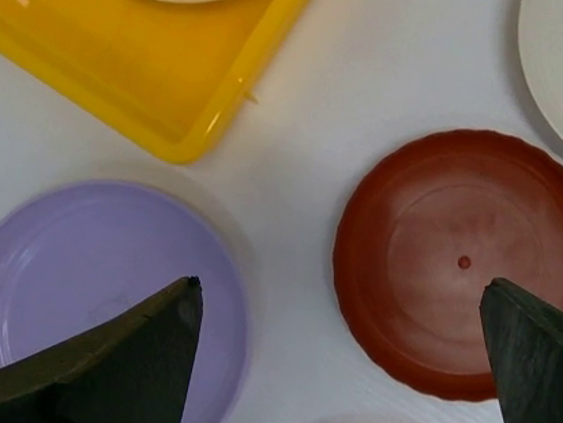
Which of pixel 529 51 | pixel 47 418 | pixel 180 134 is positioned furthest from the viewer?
pixel 180 134

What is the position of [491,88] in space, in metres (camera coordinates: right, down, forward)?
(0.142, -0.084, 0.348)

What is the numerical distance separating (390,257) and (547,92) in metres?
0.153

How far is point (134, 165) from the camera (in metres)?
0.389

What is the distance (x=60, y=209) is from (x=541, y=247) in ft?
1.061

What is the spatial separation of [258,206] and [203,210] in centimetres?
3.8

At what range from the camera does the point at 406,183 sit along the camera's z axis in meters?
0.351

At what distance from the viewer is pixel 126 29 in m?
0.395

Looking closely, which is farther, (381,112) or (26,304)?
(26,304)

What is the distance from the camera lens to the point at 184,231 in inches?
14.46

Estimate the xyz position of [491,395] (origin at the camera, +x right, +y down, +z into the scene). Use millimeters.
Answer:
(132, 116, 325)

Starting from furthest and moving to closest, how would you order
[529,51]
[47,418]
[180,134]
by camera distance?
[180,134] > [529,51] > [47,418]

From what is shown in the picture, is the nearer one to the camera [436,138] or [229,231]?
[436,138]

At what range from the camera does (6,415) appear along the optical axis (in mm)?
68

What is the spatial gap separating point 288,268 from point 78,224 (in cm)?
14.7

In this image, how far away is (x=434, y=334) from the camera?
344mm

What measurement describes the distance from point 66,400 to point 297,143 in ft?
0.988

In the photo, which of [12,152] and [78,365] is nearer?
[78,365]

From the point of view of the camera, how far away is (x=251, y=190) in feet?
1.226

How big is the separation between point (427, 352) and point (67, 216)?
0.259m

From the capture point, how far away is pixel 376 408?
1.150 ft

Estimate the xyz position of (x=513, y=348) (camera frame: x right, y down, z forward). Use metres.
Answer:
(0.052, 0.031, 0.116)

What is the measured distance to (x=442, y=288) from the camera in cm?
34.5
